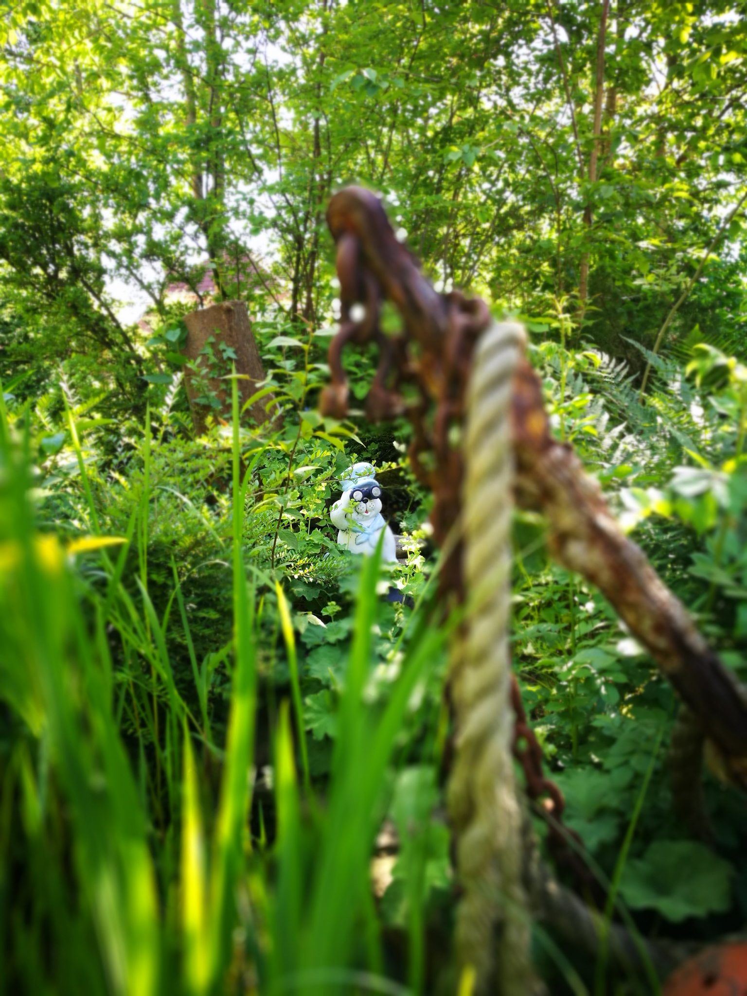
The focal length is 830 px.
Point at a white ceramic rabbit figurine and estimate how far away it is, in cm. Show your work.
Location: (363, 514)
Opposite edges: (351, 466), (383, 561)
Size in pixels = √((383 − 351)² + (561 − 466)²) = 100 px
Actual size ≈ 27.2 cm
Depth = focal length × actual size ÷ size in pixels = 830 × 27.2 ÷ 100 = 225.8 cm
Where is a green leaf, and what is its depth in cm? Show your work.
Location: (677, 880)
Opposite edges: (623, 879), (729, 882)
Size in pixels = √((729 − 623)² + (882 − 879)²) = 106 px
Actual size ≈ 12.9 cm
Depth = focal length × actual size ÷ size in pixels = 830 × 12.9 ÷ 106 = 101.0 cm
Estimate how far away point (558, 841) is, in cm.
102.3
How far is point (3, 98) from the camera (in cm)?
338.1
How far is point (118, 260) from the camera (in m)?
3.440
